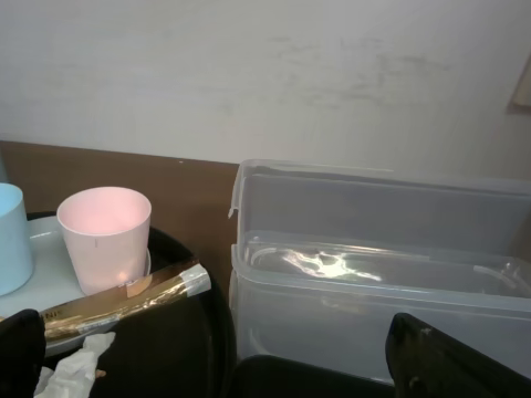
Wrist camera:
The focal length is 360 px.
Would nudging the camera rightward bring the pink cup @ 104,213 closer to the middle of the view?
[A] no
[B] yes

[A] no

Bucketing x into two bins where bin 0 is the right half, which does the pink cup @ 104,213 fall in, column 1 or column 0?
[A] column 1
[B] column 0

[A] column 1

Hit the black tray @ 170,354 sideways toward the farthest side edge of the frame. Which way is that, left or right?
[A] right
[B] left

[A] right

